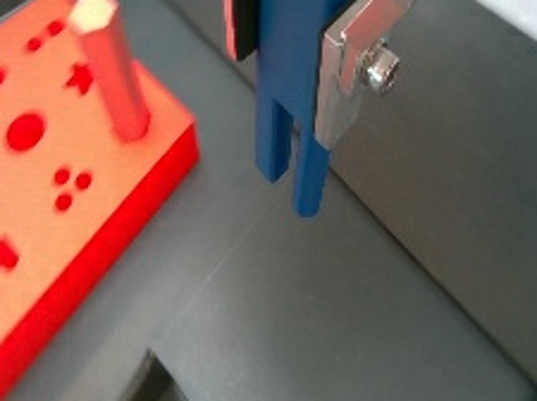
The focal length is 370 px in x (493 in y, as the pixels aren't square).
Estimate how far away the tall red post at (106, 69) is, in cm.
26.8
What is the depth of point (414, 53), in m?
0.336
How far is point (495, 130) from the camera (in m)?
0.306
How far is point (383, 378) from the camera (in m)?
0.308
